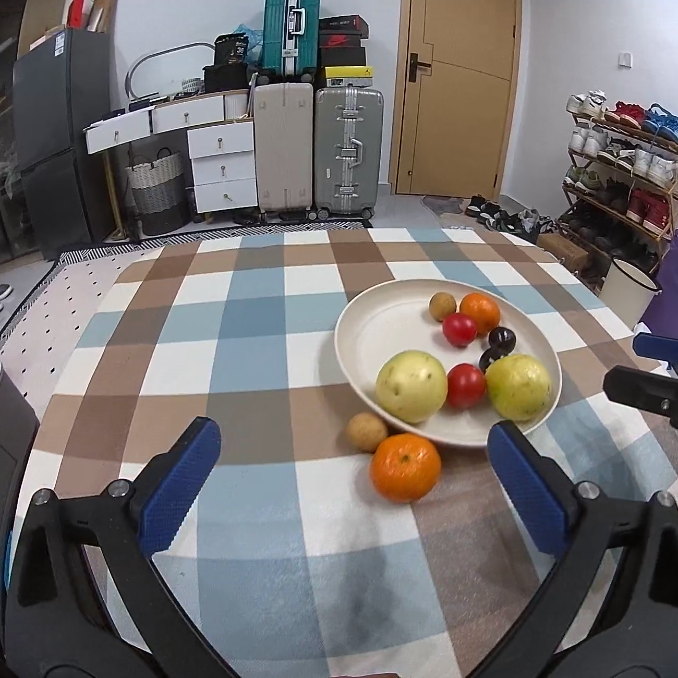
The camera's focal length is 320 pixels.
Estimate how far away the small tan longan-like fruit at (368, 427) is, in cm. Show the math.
Real size: about 3.1 cm
Edges: (352, 445), (379, 417)
Apparent size = sqrt((379 - 352)^2 + (445 - 417)^2) = 39 px
Distance = focal length * real size / apparent size = 320 * 3.1 / 39 = 25.4 cm
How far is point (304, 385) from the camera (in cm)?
30.3
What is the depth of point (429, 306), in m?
0.387
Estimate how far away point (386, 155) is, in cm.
257.4
